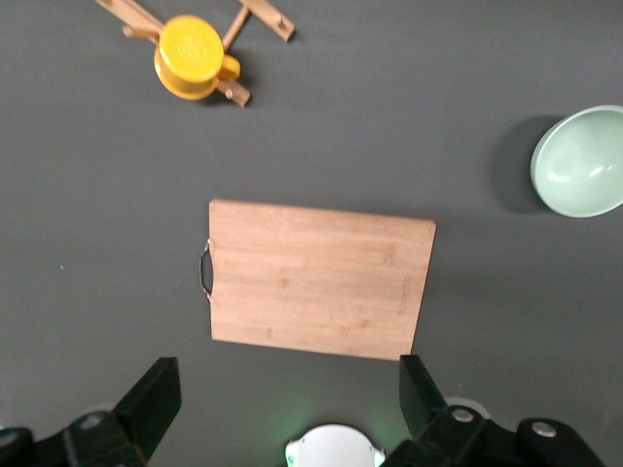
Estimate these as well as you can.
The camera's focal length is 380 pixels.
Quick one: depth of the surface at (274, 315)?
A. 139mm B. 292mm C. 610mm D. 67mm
C.
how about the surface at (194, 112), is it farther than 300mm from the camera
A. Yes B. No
A.
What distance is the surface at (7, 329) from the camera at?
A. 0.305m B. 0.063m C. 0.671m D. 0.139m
C.
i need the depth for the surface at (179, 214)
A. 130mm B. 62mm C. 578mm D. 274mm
C.
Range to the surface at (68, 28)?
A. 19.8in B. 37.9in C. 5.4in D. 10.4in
A.
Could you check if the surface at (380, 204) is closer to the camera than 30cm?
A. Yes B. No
B.
